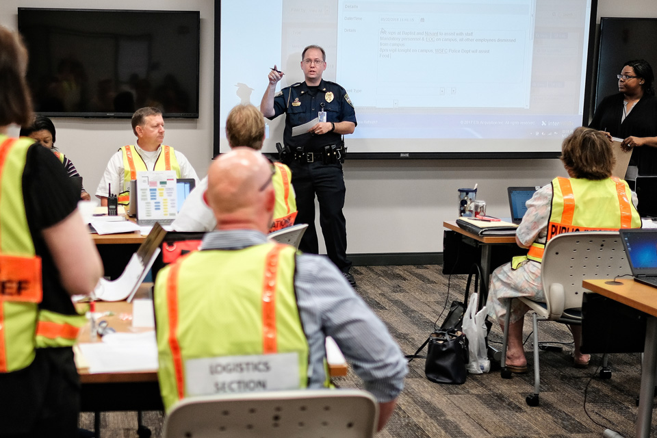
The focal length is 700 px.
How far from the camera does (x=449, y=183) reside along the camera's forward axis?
622 centimetres

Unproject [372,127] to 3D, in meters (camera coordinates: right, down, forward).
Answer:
(0.37, -0.78, 5.90)

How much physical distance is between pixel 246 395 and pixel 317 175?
4.37 metres

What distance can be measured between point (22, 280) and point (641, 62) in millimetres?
5375

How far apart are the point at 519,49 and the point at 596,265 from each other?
323cm

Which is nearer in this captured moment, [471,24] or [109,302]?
[109,302]

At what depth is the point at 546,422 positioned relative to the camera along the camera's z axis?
314 centimetres

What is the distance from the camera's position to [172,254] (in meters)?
2.45

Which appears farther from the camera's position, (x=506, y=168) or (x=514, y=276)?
(x=506, y=168)

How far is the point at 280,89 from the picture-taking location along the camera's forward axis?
5703mm

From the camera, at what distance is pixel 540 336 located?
14.5 ft

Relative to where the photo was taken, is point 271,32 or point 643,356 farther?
point 271,32

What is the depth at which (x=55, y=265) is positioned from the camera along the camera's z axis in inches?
53.6

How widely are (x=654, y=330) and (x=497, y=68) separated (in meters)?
3.89

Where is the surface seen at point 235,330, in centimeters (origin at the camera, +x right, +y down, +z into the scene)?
(-18, 22, 134)

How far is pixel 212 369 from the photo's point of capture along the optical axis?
1372 millimetres

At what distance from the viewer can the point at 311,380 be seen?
1396mm

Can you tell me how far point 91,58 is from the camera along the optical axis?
216 inches

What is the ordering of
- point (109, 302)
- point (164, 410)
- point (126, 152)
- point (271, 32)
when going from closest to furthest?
point (164, 410) → point (109, 302) → point (126, 152) → point (271, 32)

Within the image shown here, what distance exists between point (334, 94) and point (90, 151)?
6.64 ft

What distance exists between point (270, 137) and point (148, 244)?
3.47 m

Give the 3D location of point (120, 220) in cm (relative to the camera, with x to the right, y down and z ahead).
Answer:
(-117, 1, 391)

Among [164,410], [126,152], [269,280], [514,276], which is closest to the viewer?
[269,280]
